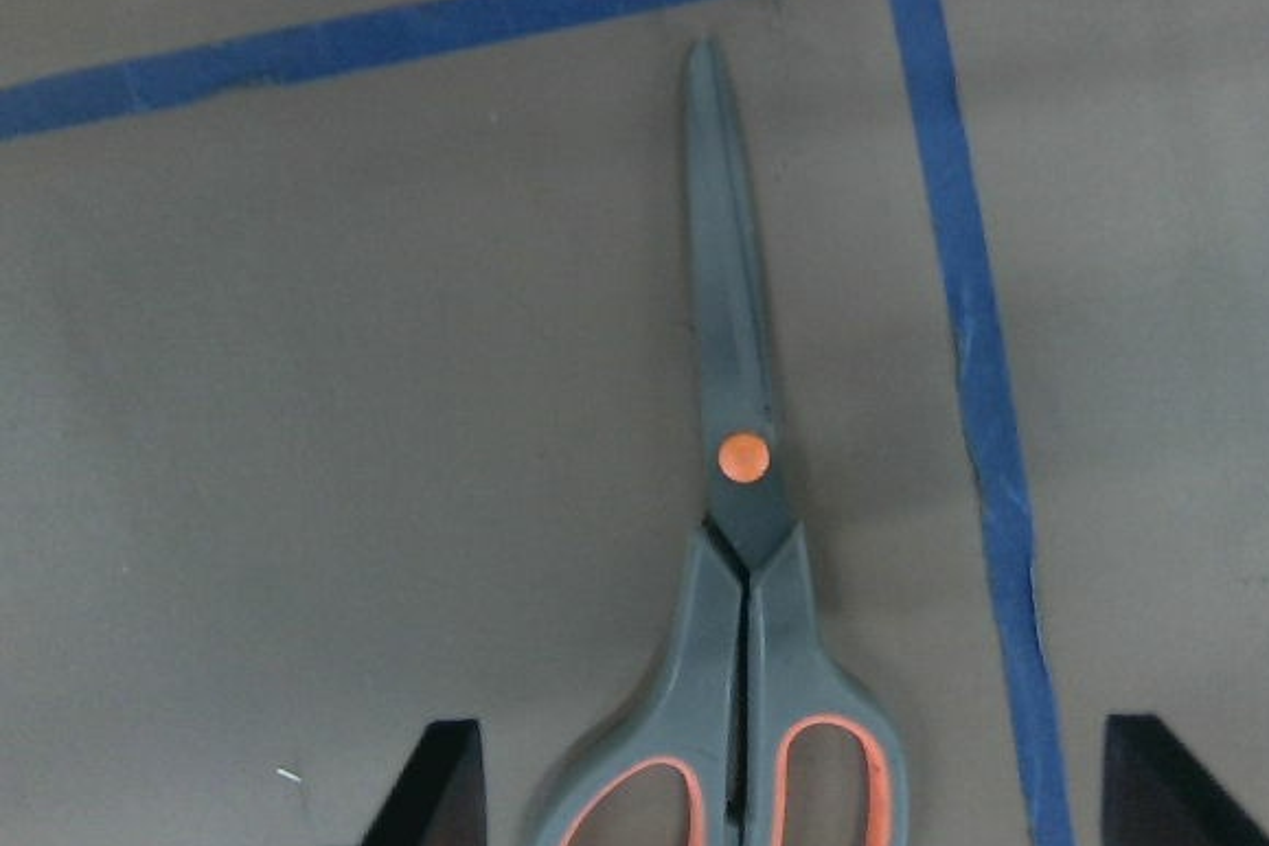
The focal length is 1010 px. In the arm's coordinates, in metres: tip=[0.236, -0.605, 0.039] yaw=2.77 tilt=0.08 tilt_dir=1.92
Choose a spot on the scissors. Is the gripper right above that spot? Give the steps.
Scissors: at (748, 680)
Spot straight below the gripper: (757, 626)
Gap right in the picture: about -0.001 m
Gap up in the picture: about -0.013 m
Picture right, in the arm's axes = (cos(yaw), sin(yaw)) = (cos(2.77), sin(2.77)) = (-0.932, 0.363)
Picture up, in the arm's axes = (-sin(yaw), cos(yaw)) = (-0.363, -0.932)
Move = gap right * picture right + gap up * picture up = -0.001 * (-0.932, 0.363) + (-0.013) * (-0.363, -0.932) = (0.006, 0.012) m
New position = tip + move = (0.236, -0.605) + (0.006, 0.012) = (0.242, -0.593) m
Distance to move = sqrt(0.006^2 + 0.012^2) = 0.013 m
Lined up (within 0.02 m)? 0.013 < 0.02, so yes
